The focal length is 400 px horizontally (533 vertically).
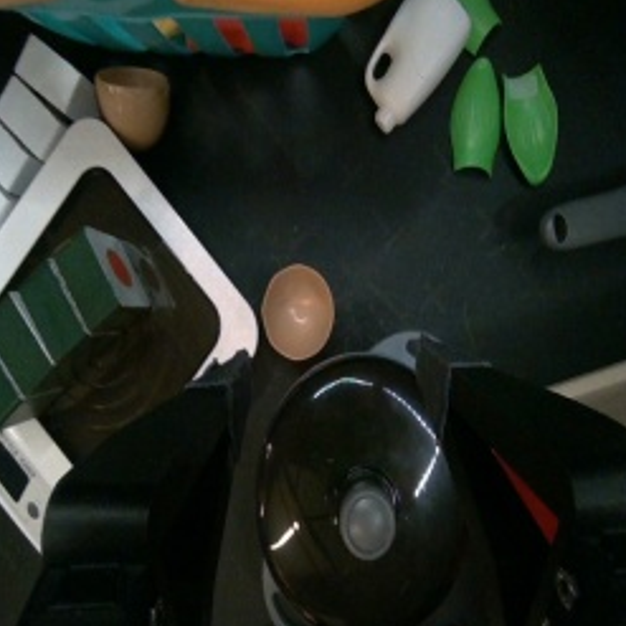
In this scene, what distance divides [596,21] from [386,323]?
0.690 feet

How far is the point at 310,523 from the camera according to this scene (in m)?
0.203

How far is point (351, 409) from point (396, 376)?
2.7 cm

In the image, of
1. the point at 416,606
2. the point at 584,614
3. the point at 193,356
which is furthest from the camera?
the point at 193,356

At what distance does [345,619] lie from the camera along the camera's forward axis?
20.5cm

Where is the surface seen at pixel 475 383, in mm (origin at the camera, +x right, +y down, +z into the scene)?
(43, 14, 105)

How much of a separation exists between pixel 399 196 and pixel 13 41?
282mm

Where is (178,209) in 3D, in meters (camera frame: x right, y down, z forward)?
(-0.092, -0.053, 0.273)

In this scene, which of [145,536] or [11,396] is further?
[11,396]

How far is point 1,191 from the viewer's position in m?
0.247

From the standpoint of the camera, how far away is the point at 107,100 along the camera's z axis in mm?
242

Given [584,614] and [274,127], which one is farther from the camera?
[274,127]

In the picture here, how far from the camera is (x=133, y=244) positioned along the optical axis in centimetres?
24.7

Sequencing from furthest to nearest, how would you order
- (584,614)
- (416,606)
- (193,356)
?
(193,356) → (416,606) → (584,614)

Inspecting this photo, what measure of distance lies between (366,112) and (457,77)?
0.065 metres

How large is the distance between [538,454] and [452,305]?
0.193 meters

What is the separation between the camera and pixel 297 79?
0.273 metres

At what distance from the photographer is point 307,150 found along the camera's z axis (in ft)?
0.890

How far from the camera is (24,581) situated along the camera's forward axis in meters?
0.266

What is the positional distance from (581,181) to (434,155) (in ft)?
0.326

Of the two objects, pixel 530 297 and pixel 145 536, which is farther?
pixel 530 297

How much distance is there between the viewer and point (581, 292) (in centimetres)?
26.1

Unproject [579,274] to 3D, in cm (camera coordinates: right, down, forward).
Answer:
(17.8, -1.9, 26.2)
